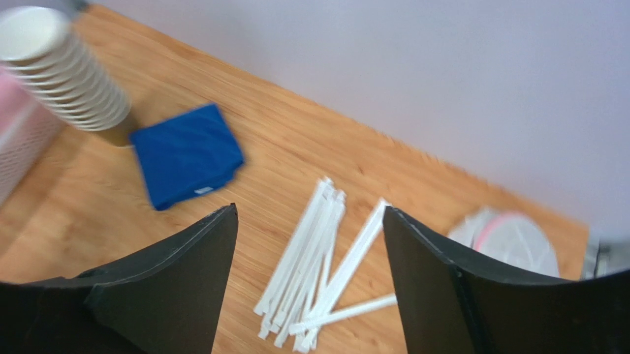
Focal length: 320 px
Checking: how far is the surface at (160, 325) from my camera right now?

76 millimeters

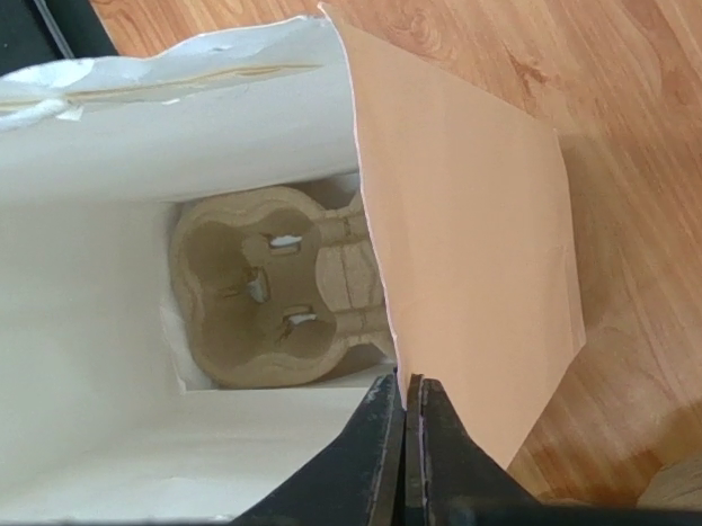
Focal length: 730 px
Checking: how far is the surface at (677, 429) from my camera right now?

370 millimeters

